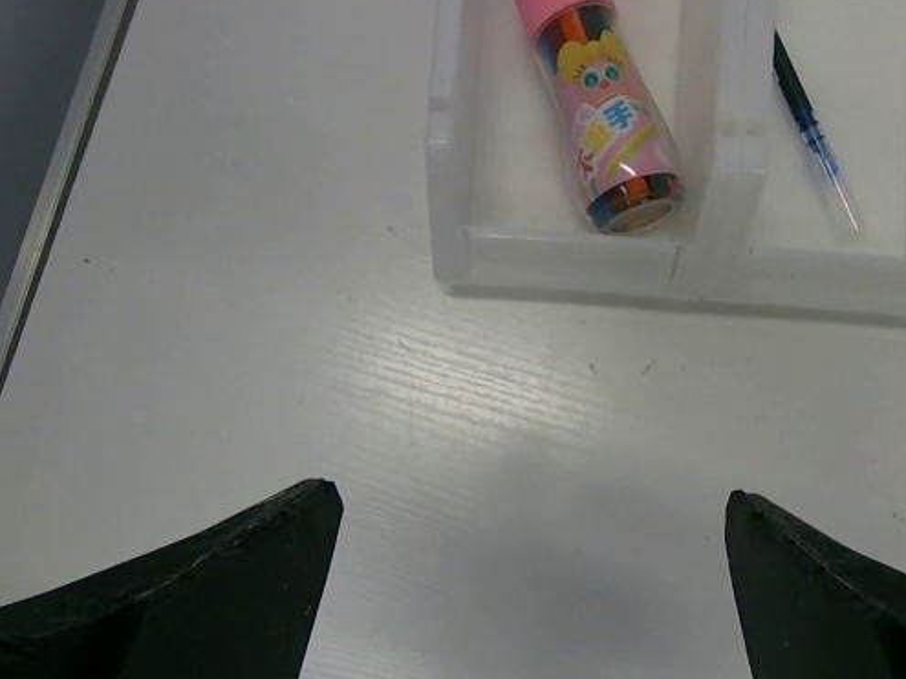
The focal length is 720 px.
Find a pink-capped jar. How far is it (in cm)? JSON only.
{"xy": [623, 154], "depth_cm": 30.2}
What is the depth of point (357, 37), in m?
0.35
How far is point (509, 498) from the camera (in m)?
0.34
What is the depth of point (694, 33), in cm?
33.4
